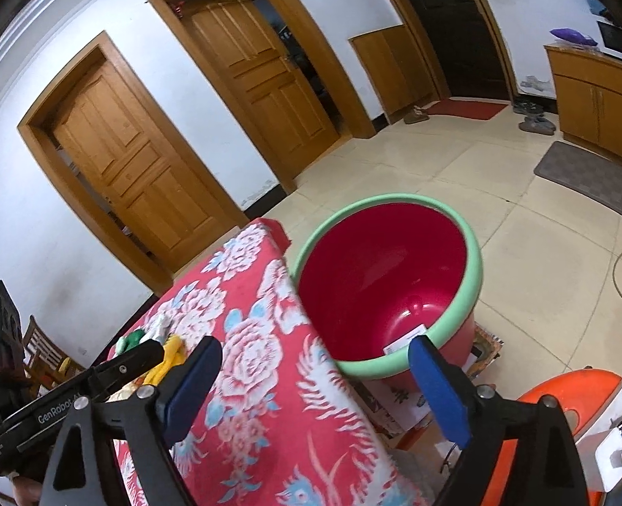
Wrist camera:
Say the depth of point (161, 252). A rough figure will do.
2.1 meters
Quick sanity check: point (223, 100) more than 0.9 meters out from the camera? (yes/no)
yes
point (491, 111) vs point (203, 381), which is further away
point (491, 111)
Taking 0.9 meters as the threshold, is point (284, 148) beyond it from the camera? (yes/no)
yes
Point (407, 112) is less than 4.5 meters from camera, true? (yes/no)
yes
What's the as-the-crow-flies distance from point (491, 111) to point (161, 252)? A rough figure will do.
3.1 meters
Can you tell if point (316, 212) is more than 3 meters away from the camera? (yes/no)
no
